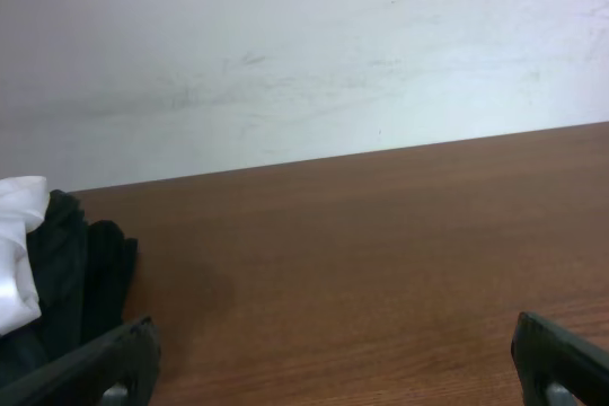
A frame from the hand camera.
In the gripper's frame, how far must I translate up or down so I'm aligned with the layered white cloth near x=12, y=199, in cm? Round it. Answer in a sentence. In the end effector's frame, the vertical correction needed to align with the layered white cloth near x=12, y=199 is 6 cm down.
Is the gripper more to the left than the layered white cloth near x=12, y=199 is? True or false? False
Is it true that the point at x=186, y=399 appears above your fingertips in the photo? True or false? False.
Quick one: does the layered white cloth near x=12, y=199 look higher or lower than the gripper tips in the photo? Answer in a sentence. The layered white cloth near x=12, y=199 is higher in the photo.
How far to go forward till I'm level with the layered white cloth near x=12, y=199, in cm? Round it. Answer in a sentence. Along where the gripper points, the separation between its tips and the layered white cloth near x=12, y=199 is 21 cm.
